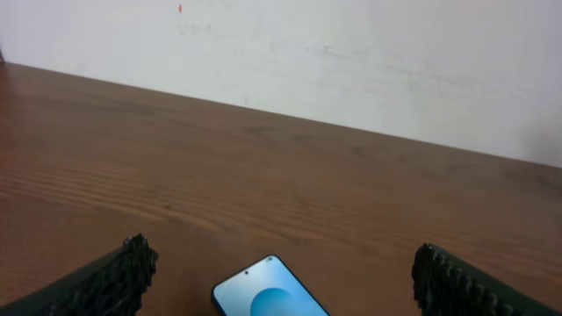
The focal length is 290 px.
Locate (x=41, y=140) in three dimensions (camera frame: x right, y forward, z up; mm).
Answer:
(-327, 381, 24)

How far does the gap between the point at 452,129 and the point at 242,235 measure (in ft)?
1.814

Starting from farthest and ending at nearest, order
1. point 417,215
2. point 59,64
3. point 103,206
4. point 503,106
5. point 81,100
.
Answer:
point 503,106 > point 59,64 > point 81,100 > point 417,215 > point 103,206

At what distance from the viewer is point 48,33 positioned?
53.8 cm

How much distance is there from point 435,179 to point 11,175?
61.0 centimetres

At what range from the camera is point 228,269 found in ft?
0.903

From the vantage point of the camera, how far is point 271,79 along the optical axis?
57.7 cm

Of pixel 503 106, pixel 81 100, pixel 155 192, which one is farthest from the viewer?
pixel 503 106

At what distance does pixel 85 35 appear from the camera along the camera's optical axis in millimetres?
536

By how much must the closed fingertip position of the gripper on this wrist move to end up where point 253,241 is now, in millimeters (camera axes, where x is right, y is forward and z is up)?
(-32, 215, -57)

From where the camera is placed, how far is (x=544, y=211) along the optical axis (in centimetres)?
49.1

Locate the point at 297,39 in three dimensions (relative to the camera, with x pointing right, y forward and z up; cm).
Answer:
(2.6, 53.6, 22.5)

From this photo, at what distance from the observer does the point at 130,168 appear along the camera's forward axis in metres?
0.369

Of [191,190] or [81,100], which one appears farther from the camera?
[81,100]

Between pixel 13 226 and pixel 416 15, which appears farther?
pixel 416 15

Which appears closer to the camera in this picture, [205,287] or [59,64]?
[205,287]

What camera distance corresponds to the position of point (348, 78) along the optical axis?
0.575 meters

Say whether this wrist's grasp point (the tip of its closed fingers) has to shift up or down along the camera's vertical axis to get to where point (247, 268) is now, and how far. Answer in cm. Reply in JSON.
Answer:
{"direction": "down", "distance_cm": 7.0}

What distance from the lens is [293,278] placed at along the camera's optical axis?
0.270 metres

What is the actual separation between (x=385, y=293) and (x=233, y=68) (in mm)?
468

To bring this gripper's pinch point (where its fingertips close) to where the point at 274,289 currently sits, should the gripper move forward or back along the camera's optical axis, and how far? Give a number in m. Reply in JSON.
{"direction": "forward", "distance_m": 0.162}

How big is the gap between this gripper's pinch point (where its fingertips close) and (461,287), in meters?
0.052

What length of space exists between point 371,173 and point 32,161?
0.474 m

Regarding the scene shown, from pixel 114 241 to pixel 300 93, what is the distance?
0.432 meters

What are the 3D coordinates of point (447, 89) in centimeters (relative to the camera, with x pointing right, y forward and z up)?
(34.0, 58.7, 14.4)

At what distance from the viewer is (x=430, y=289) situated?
0.089 metres

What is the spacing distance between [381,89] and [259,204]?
0.380m
